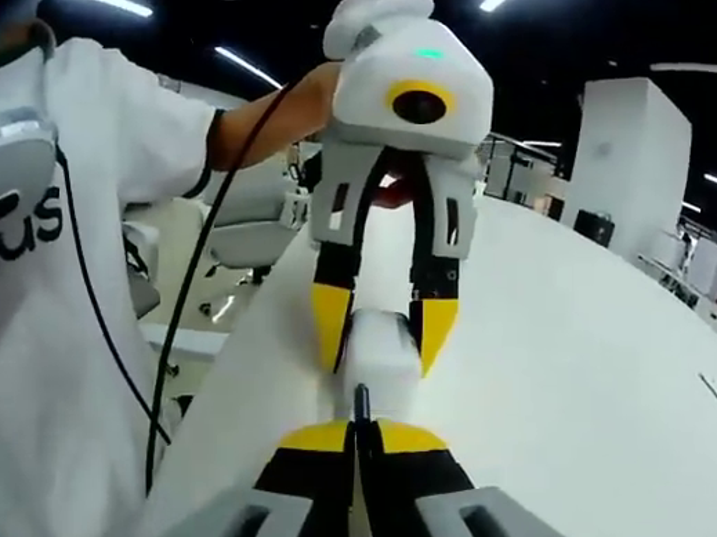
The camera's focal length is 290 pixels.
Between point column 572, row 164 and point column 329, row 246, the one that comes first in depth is point column 329, row 246.
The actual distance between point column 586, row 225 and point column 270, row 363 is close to 3047 millimeters.
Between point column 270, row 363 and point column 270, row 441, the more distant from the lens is point column 270, row 363.
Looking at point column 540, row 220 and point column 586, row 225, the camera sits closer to point column 540, row 220.
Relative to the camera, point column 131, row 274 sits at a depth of 873 millimeters.
